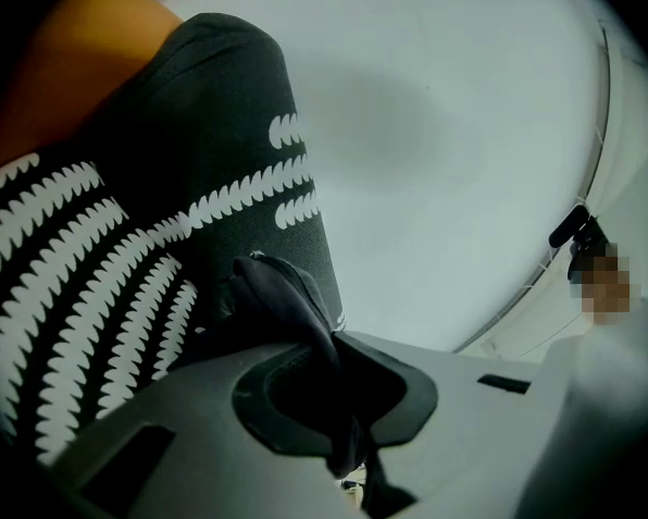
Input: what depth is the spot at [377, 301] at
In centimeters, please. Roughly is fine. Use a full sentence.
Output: From the lens, the spot at [377, 301] is about 67cm away.
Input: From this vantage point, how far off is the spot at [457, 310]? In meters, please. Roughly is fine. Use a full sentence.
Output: The spot at [457, 310] is at a depth of 0.95m.
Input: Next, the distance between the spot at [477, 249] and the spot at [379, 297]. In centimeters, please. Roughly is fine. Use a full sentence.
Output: Between the spot at [477, 249] and the spot at [379, 297], the distance is 49cm.
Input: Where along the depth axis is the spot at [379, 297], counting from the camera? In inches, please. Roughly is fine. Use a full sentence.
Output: The range from the camera to the spot at [379, 297] is 26in.
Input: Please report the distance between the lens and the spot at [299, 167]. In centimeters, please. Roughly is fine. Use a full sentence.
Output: The spot at [299, 167] has a depth from the camera of 25cm.
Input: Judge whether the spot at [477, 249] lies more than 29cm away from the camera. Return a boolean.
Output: True
